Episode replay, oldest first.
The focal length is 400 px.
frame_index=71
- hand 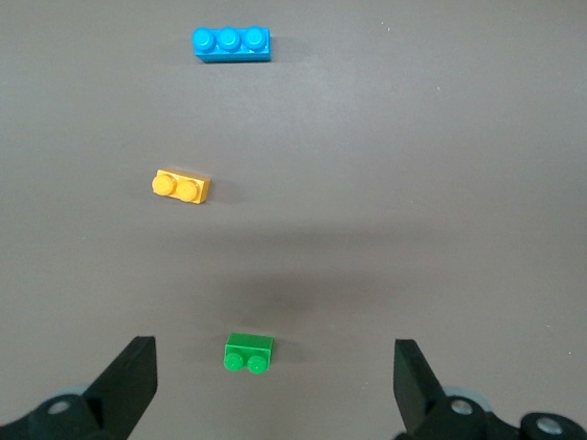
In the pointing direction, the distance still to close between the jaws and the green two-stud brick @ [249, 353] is 36.7 centimeters.
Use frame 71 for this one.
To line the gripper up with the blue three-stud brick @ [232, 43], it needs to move 7.6 centimeters to the left.
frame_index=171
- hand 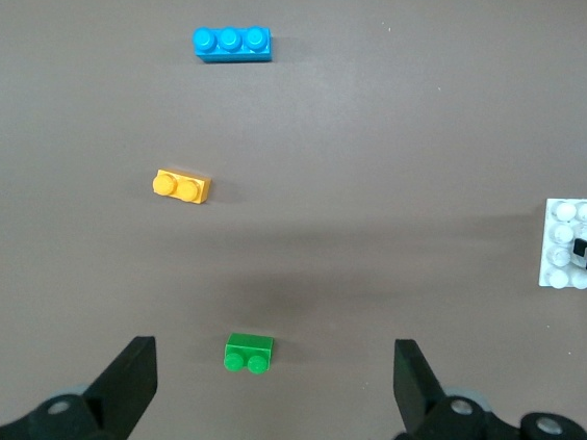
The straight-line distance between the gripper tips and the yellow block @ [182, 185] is 38.6 centimeters.
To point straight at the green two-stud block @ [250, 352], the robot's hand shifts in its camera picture down.
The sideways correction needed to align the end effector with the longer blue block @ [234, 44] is 7.3 centimeters to the left.
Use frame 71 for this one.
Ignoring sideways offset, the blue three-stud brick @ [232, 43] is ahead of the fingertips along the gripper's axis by 34.6 centimeters.
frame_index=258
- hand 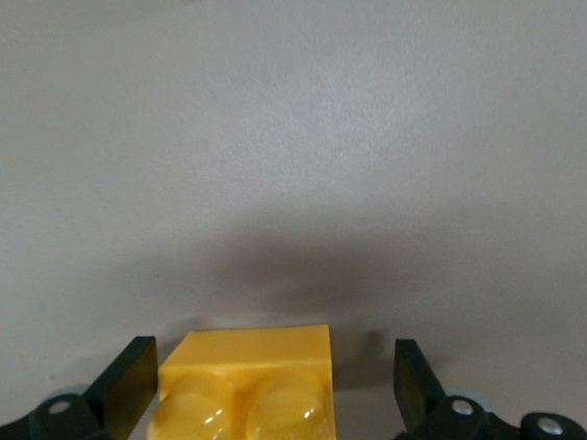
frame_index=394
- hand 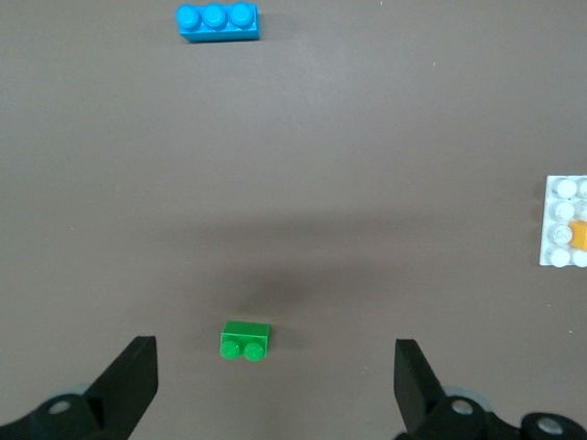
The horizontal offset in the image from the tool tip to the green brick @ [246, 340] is 6.6 centimeters to the left.
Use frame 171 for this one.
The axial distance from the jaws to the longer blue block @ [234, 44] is 34.6 centimeters.
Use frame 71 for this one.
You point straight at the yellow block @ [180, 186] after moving 14.6 centimeters to the left and 4.2 centimeters up.
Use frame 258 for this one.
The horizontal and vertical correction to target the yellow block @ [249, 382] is 0.9 centimeters to the left and 0.2 centimeters down.
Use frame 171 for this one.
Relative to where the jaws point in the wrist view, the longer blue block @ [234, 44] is 21.7 centimeters up.
